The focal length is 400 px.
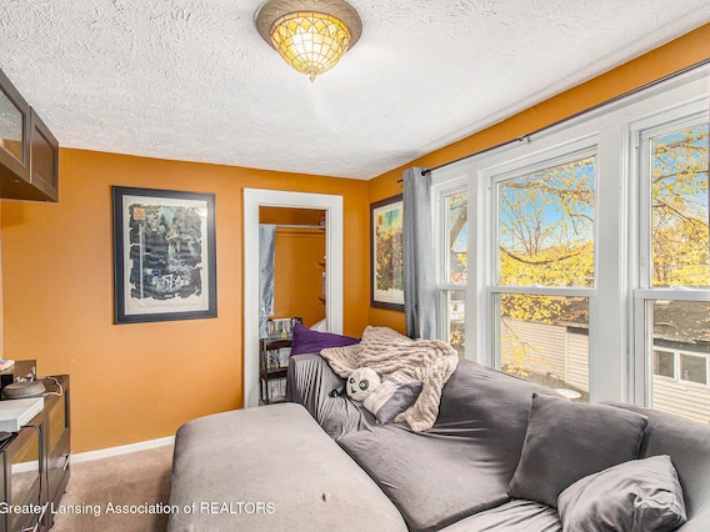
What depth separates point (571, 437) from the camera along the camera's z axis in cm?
157

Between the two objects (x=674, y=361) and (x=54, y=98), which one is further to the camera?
(x=54, y=98)

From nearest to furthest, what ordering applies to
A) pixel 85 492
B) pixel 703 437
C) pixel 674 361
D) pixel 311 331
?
pixel 703 437 → pixel 674 361 → pixel 85 492 → pixel 311 331

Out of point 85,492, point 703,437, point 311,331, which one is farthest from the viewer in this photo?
point 311,331

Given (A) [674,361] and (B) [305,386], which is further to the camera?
(B) [305,386]

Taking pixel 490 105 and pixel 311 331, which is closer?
pixel 490 105

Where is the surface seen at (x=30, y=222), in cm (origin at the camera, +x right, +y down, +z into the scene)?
(-236, -31, 290)

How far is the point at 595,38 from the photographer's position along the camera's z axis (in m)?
1.65

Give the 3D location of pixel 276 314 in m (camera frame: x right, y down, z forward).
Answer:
(-0.95, 0.58, 4.81)

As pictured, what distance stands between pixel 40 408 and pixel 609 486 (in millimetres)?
2492

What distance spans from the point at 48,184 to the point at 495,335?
10.2ft

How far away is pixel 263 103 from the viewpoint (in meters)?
2.26

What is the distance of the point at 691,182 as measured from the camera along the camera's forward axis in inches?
66.6

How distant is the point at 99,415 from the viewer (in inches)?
122

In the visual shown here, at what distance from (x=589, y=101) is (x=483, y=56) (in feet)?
2.19

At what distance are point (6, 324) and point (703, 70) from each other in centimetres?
422

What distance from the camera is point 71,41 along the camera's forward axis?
166 centimetres

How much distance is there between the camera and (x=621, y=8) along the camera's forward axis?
1.47 metres

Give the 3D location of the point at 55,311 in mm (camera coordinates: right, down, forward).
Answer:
(-2236, 341, 2975)

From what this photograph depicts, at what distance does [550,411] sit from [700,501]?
0.56 m

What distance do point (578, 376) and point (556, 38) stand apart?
1.68 meters

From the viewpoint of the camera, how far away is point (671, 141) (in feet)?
5.72

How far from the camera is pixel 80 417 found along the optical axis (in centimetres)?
306
